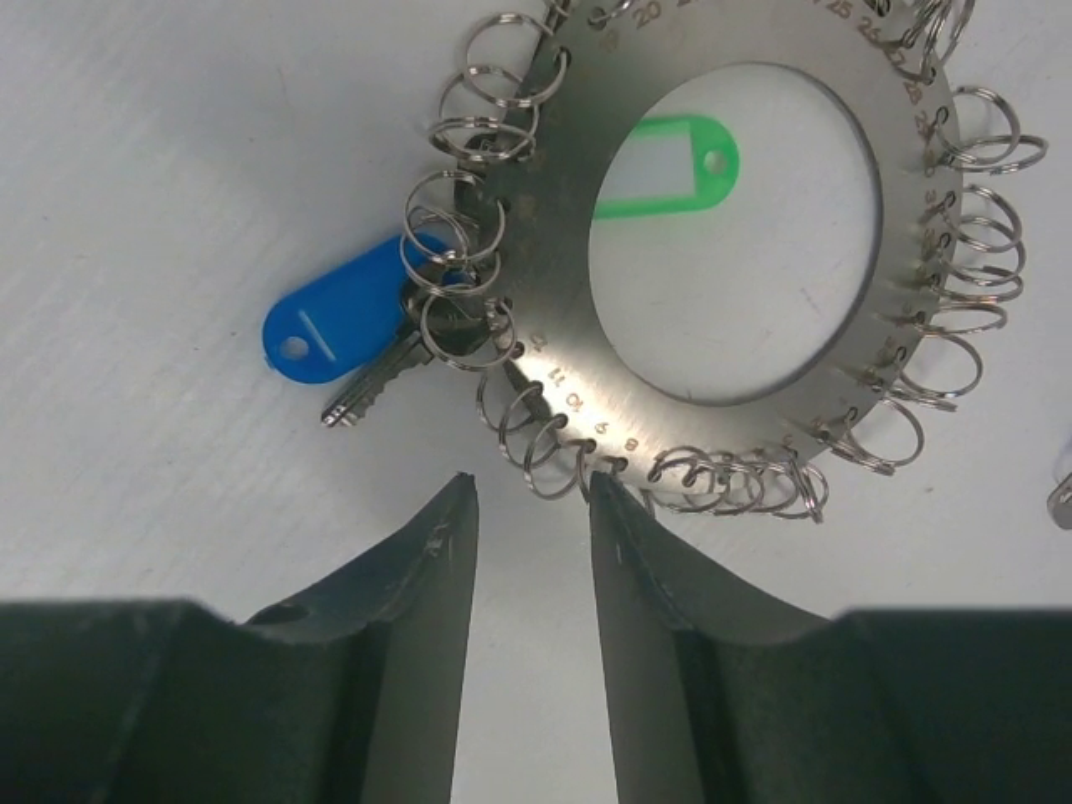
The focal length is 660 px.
Width-wise, the blue tag located at column 344, row 319 comes in at 2.1 cm.
The z-distance from the camera to the blue tag located at column 344, row 319 is 14.6 cm.
In this image, the depth of the green tag located at column 670, row 168 is roughly 16.3 cm.
The blue tag located at column 344, row 319 lies at a distance from the green tag located at column 670, row 168 of about 8.8 cm.
